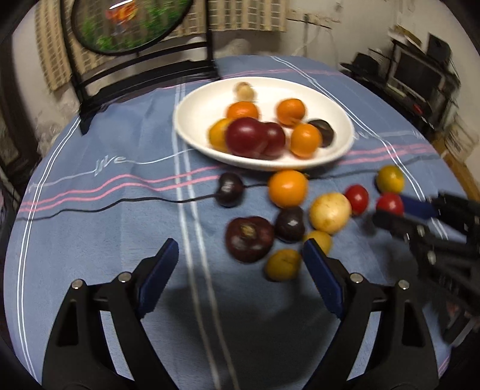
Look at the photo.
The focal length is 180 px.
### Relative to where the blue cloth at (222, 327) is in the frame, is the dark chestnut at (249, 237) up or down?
up

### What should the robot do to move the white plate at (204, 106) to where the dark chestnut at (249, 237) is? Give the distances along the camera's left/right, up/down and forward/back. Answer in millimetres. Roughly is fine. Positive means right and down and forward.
[65, 172, -136]

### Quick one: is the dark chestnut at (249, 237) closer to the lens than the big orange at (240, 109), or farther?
closer

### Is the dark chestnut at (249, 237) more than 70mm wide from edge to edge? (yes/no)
no

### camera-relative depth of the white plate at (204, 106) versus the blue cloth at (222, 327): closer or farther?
farther

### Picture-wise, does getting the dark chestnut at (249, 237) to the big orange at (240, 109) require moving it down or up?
up

